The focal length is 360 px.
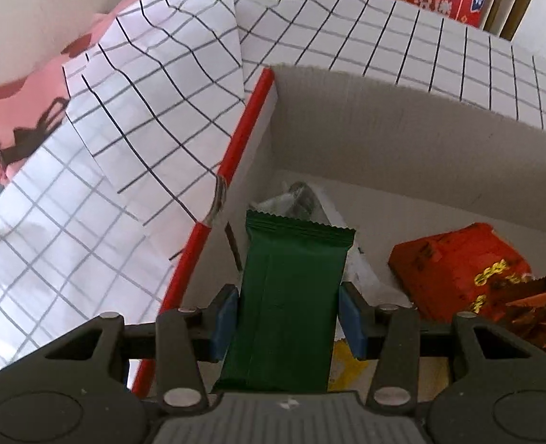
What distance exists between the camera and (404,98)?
20.9cm

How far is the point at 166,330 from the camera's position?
0.09 metres

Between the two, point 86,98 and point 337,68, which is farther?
point 337,68

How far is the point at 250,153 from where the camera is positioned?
20.2 cm

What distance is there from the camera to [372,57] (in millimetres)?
374

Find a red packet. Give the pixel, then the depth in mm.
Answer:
[454,265], 200 mm

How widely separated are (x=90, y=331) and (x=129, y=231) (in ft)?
0.70

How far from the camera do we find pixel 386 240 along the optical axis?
0.27 m

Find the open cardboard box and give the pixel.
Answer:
(435, 117)

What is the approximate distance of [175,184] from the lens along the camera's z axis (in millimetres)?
303

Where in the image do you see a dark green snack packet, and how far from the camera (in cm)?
(291,289), 13.5 cm

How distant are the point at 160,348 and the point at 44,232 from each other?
25.5 centimetres

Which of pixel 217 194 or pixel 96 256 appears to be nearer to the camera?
pixel 217 194

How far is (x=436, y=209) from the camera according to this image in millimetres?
276

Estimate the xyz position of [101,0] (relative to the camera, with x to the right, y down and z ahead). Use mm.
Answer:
(-284, -355, 450)

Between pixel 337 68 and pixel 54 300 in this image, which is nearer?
pixel 54 300

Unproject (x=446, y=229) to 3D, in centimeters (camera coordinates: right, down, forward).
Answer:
(14.2, 0.7, 26.8)

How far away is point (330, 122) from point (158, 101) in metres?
0.19

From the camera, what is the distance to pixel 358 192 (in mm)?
286

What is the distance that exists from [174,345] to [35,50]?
0.51 m
